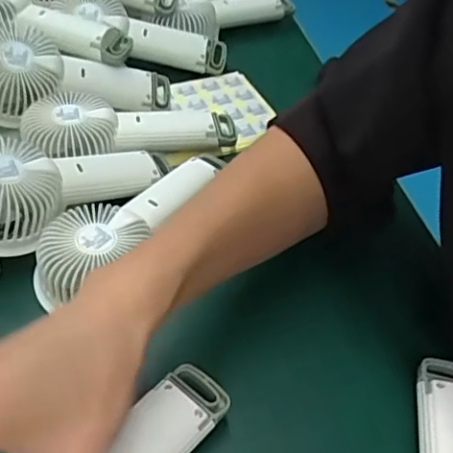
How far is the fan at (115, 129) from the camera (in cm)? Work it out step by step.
Opposite edges: (18, 127), (236, 128)
Real size: about 19.0 cm
Apparent size = sqrt((236 - 18)^2 + (128 - 127)^2) = 218 px
Focal length: about 570 px
Distance = focal length * real size / apparent size = 570 * 19.0 / 218 = 49.7 cm
